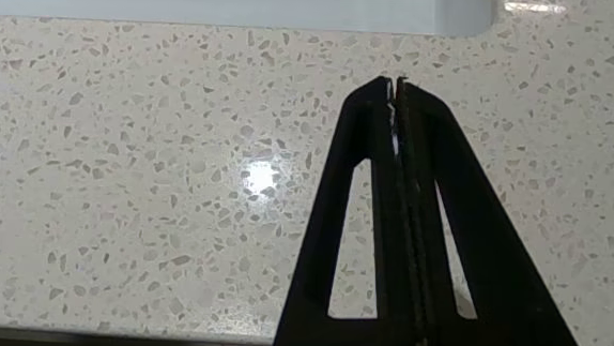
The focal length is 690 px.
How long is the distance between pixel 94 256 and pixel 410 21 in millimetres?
223

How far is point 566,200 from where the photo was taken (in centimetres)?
20.1

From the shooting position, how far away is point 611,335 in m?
0.183

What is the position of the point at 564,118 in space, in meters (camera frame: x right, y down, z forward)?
(0.081, -0.017, 0.212)

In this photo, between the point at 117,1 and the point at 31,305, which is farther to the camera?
the point at 117,1

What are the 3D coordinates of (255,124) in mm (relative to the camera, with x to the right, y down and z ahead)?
(-16, -15, 219)

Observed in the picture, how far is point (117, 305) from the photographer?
195 millimetres

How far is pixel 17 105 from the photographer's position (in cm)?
22.9

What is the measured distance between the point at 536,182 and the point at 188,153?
107mm

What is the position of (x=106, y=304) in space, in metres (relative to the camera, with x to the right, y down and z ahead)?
(-0.055, 0.036, 0.196)

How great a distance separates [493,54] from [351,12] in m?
0.160

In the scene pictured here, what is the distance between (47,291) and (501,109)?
0.478ft

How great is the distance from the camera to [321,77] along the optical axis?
0.737 feet

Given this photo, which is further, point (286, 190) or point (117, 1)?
point (117, 1)

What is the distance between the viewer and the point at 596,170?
20.4 centimetres

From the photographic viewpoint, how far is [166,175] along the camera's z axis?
21.3 centimetres

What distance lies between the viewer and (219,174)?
0.696 feet

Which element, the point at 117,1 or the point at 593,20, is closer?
the point at 593,20

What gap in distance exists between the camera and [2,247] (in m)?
0.206

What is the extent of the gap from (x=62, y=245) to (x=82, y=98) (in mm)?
51

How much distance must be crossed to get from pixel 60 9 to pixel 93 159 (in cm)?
21.2
